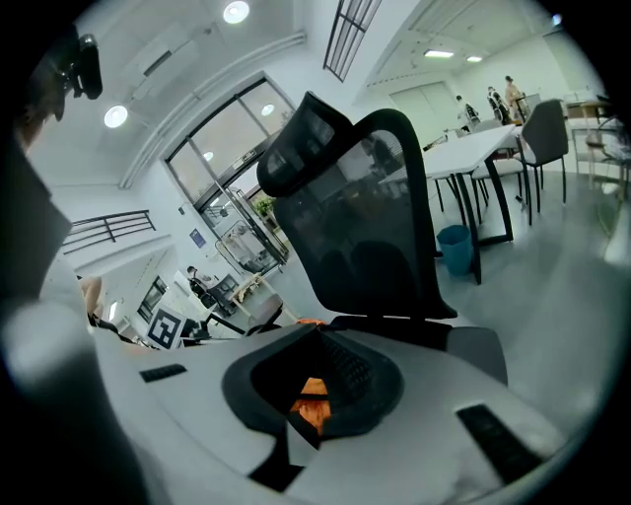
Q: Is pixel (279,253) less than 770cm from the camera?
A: yes
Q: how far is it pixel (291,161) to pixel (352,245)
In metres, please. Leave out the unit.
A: 0.304
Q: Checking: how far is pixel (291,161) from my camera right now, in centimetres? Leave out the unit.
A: 39.8
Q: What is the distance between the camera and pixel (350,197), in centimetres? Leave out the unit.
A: 35.8
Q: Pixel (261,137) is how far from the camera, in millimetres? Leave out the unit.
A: 3018
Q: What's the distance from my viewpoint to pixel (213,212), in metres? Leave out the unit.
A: 3.399
